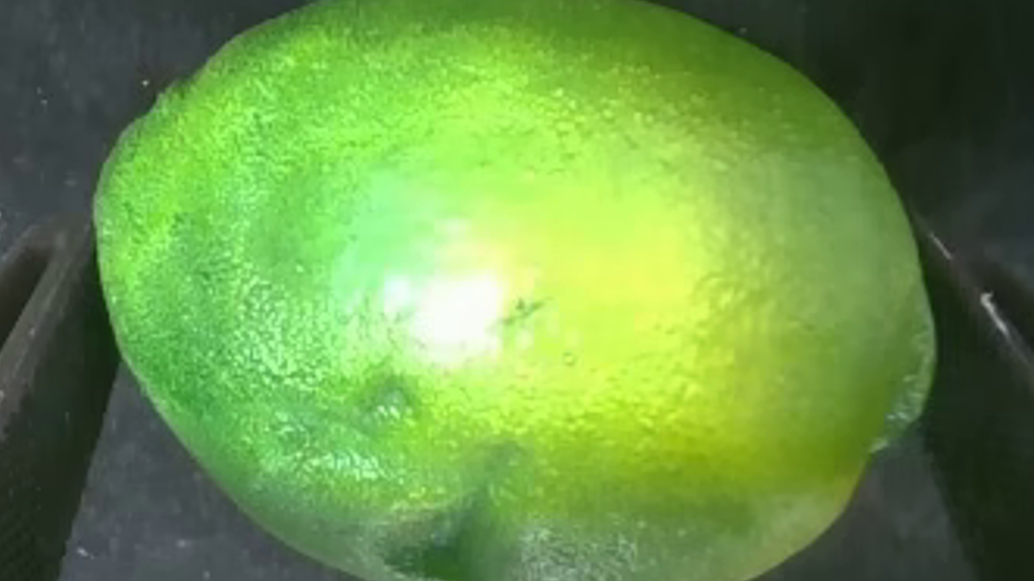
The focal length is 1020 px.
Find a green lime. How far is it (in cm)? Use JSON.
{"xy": [513, 263], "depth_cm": 7.9}
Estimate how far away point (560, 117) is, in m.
0.08
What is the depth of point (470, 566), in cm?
9.1
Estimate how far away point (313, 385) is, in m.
0.09
